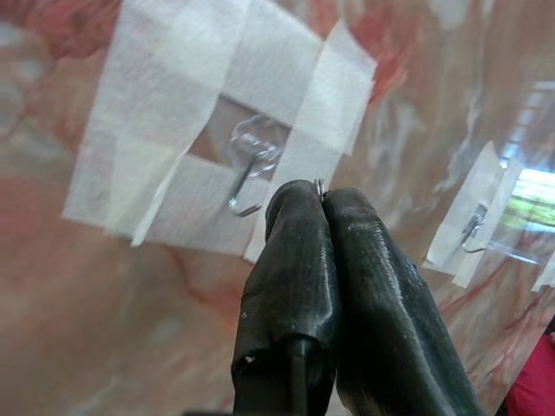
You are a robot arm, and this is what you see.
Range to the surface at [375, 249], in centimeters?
6.4 cm
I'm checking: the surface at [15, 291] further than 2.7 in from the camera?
yes
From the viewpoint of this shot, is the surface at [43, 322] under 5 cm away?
no
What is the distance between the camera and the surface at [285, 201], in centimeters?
9.4 cm
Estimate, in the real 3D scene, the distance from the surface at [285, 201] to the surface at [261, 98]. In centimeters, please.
4.9 cm
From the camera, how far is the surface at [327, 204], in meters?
0.092 m
